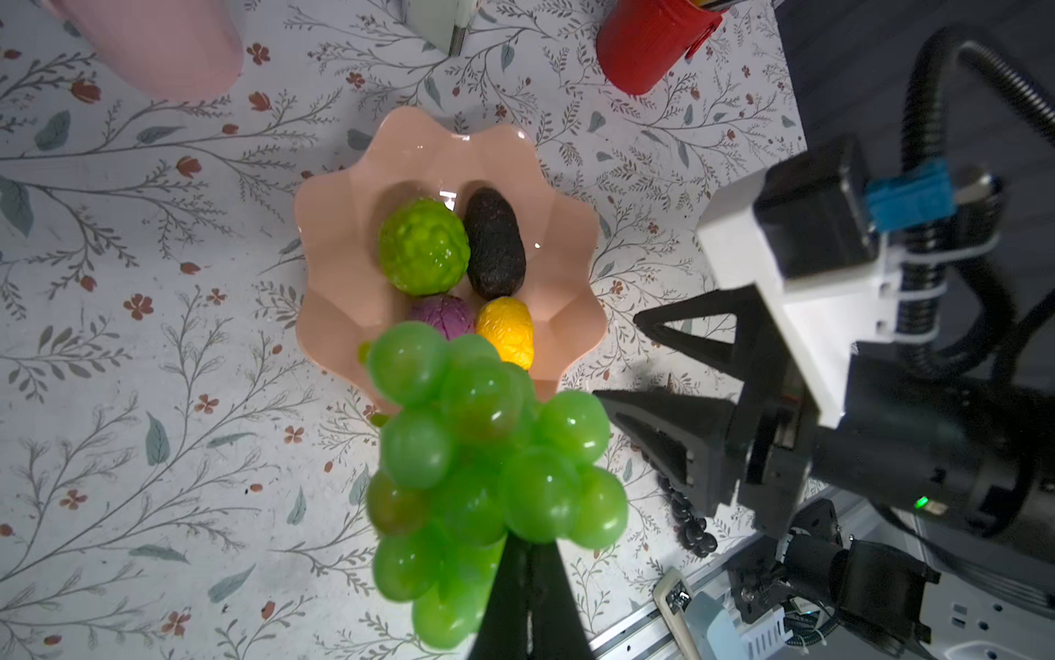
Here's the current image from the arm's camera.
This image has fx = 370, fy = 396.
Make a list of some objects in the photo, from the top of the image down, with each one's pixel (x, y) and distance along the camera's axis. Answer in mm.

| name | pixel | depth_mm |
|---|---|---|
| red cup | [640, 41] | 394 |
| pink container | [171, 50] | 249 |
| green round fruit | [424, 249] | 270 |
| pink scalloped bowl | [349, 302] | 287 |
| purple fruit | [449, 314] | 283 |
| yellow fruit | [506, 323] | 301 |
| green round fruit | [407, 364] | 91 |

